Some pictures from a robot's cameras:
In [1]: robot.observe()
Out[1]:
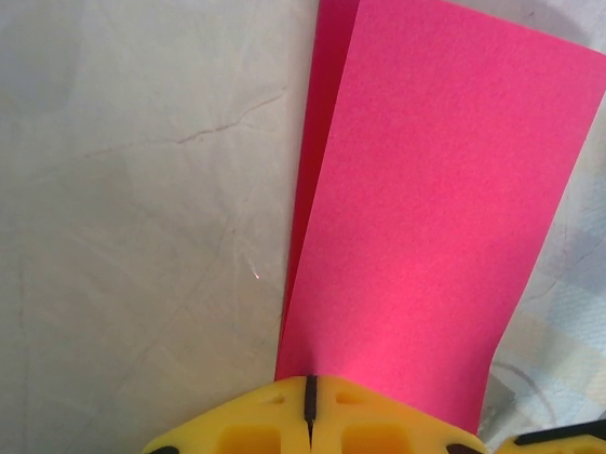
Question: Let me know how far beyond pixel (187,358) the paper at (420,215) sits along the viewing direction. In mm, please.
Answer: 20 mm

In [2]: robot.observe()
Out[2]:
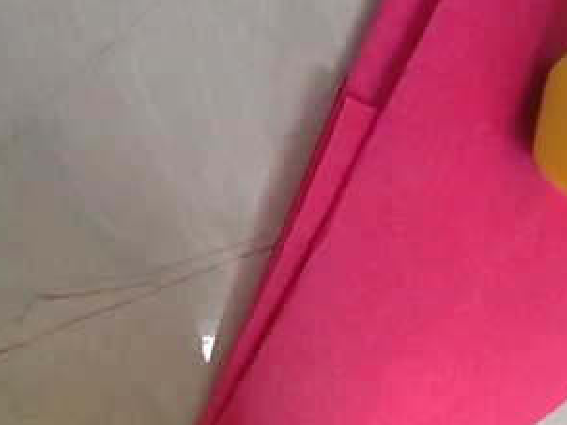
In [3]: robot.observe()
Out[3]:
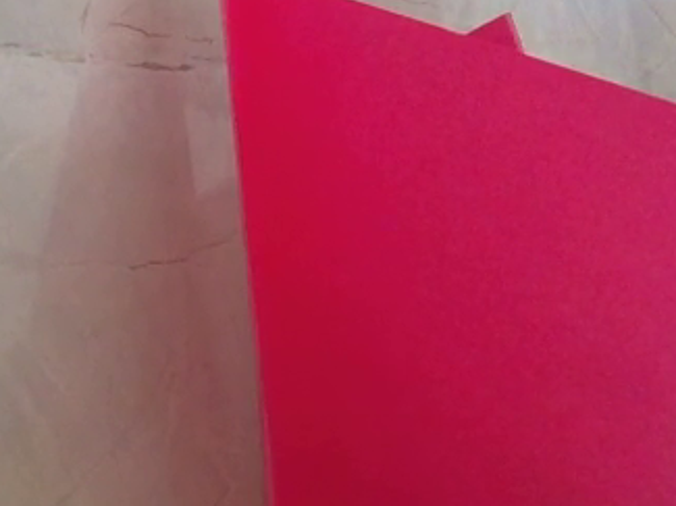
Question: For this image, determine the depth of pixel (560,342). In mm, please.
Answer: 135 mm

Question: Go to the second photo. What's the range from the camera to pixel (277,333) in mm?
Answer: 86 mm

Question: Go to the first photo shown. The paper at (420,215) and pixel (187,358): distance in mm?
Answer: 54 mm

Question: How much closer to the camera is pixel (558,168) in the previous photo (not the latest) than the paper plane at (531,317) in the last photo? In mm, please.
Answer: 42 mm

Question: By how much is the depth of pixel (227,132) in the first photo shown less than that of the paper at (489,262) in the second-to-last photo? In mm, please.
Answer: 40 mm

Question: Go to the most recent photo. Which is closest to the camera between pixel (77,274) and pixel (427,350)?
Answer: Pixel (77,274)

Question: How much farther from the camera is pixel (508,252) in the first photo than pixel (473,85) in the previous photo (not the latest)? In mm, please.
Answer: 31 mm

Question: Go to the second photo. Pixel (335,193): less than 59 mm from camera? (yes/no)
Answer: No

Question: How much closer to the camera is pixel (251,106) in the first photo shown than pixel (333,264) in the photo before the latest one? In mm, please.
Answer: 25 mm

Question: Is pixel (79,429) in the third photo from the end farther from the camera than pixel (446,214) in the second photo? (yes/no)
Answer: No

